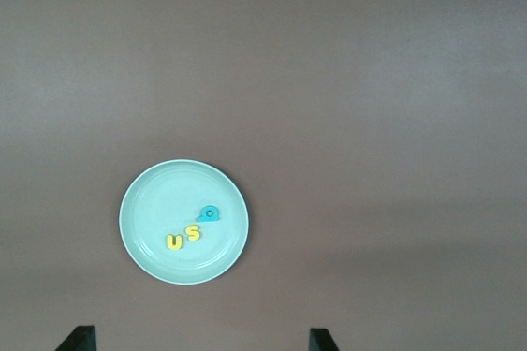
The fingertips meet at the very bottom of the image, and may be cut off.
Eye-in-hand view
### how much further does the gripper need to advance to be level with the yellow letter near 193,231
Approximately 16.1 inches.

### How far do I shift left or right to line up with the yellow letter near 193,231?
Left by 1.7 inches.

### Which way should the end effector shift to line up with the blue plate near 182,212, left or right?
Left.

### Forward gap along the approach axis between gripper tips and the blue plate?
Approximately 16.3 inches.

